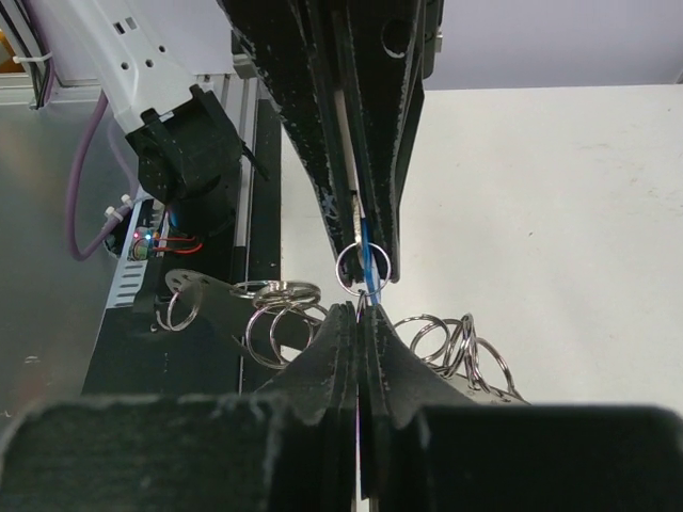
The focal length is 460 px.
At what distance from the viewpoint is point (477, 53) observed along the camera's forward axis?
0.695 meters

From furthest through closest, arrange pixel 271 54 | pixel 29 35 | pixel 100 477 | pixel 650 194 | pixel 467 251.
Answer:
pixel 29 35, pixel 650 194, pixel 467 251, pixel 271 54, pixel 100 477

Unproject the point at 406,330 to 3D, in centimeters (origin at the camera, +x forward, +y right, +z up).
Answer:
(42.5, 6.0, -6.9)

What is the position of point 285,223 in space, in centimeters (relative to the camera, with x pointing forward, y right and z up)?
(51.7, -6.2, 3.6)

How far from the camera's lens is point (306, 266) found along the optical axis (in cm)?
47.8

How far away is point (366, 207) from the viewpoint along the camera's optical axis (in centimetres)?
14.7

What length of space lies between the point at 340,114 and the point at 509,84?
2.323 feet

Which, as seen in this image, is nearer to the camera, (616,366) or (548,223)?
(616,366)

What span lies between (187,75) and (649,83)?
757 mm

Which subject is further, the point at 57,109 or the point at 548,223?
the point at 57,109

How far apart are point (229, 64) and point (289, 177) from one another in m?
0.265

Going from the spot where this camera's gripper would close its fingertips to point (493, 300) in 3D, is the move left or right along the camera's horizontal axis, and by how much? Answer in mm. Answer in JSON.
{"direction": "right", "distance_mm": 144}

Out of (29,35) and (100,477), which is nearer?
(100,477)

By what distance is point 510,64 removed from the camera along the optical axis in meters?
0.713

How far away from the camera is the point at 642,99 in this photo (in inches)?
26.40

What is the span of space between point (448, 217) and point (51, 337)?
0.413m

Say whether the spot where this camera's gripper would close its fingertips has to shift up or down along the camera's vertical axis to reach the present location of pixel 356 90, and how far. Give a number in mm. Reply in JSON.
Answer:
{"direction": "up", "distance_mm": 65}

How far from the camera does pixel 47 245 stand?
0.499 metres

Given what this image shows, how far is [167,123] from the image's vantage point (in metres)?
0.401

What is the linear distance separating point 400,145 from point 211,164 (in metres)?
0.310

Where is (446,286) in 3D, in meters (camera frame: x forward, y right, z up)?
(0.455, 0.105, -0.030)

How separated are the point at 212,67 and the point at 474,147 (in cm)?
41.5

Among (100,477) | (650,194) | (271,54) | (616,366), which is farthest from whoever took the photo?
(650,194)

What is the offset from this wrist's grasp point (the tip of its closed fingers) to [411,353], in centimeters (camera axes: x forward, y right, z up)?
(-5.0, 1.0, -0.2)

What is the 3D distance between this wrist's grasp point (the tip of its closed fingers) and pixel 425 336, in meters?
0.285

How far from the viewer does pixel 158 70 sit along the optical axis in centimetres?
39.0

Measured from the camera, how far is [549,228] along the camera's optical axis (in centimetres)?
50.5
